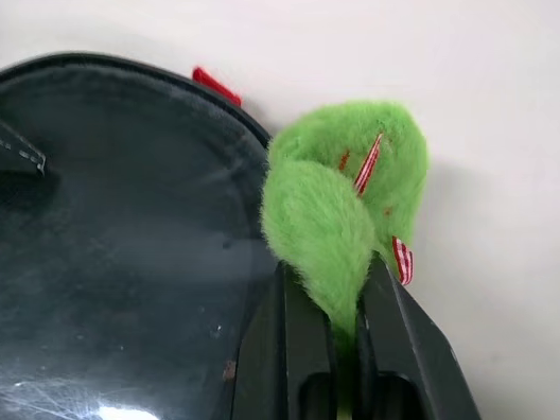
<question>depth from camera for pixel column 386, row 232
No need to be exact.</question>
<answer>That's 11 cm.</answer>
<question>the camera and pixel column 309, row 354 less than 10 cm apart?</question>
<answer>Yep.</answer>
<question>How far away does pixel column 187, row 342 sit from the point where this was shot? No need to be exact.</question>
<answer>Close to 11 cm.</answer>
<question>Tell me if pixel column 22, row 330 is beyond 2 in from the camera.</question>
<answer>Yep.</answer>
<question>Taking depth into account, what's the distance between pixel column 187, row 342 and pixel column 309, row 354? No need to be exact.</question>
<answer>Just about 6 cm.</answer>
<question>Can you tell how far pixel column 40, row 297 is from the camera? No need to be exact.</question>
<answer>Close to 12 cm.</answer>
